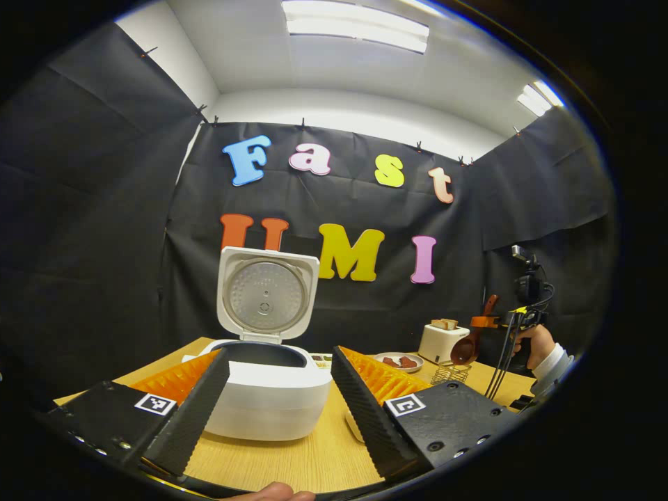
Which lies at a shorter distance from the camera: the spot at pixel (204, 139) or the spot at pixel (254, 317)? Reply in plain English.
Comparing the spot at pixel (204, 139) and the spot at pixel (254, 317), the smaller distance from the camera belongs to the spot at pixel (254, 317).
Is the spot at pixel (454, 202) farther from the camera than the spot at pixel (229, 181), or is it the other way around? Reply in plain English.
Depth comparison of the spot at pixel (454, 202) and the spot at pixel (229, 181): the farther is the spot at pixel (454, 202).
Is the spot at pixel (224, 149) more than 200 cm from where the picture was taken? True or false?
False
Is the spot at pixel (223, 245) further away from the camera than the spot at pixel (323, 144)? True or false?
False
